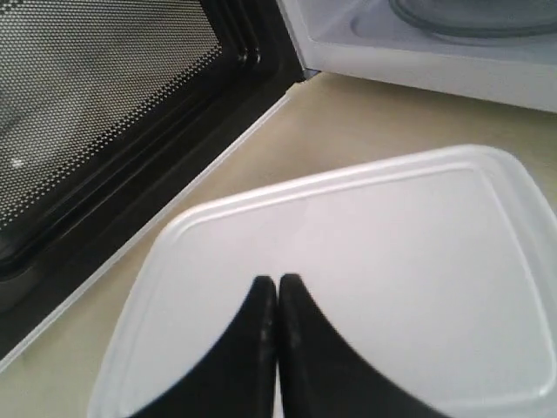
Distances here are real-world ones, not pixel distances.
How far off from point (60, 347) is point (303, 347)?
0.278 meters

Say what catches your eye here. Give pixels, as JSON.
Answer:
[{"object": "white plastic container", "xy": [348, 260]}]

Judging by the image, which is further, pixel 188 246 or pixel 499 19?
pixel 499 19

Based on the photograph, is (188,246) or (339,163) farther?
(339,163)

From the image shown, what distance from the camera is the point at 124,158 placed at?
32.3 centimetres

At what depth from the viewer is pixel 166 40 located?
330 millimetres

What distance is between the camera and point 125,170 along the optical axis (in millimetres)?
322

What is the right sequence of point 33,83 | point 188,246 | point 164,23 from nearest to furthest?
point 188,246, point 33,83, point 164,23

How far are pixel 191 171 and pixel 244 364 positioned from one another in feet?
0.953

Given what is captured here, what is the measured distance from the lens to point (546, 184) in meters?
0.250

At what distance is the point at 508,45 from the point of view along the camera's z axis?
0.267 meters

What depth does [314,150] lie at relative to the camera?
361 mm

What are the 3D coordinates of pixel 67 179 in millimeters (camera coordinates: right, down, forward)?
(-147, -7, 303)

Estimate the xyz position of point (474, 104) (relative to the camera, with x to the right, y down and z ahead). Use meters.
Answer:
(0.149, -0.064, 0.325)

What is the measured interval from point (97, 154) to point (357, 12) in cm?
25.6

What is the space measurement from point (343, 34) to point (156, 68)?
0.529ft

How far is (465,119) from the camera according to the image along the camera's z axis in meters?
0.318

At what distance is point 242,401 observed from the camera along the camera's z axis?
0.204ft
